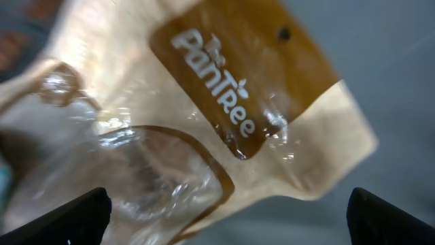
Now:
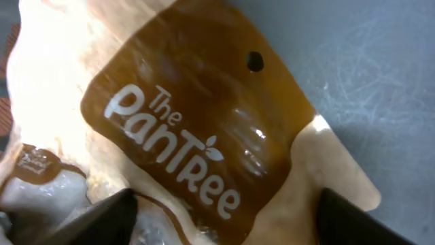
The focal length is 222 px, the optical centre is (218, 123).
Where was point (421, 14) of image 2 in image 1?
[343, 46]
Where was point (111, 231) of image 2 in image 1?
on the gripper
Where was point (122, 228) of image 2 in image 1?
on the gripper
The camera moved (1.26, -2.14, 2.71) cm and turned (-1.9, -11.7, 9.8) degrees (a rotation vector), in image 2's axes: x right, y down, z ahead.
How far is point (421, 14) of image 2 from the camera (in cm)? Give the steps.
Same point in image 1: (343, 46)
Lens distortion: small
Without the rotation = (343, 46) rotated by (1.9, 11.7, -9.8) degrees = (395, -2)
Shift in x = 395 - 421 = -26 px
Pixels from centre = 395 - 218 = 177 px
Depth = (focal length * move right - pixels from centre * move ahead) / shift = (222 * 1.26 - 177 * 2.71) / (-26) = (279.72 - 479.67) / (-26) = -199.95 / (-26) = 7.7 cm
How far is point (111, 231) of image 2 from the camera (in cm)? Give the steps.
Same point in image 1: it moves with the camera, so can't triangulate
Depth ~ 7.6 cm
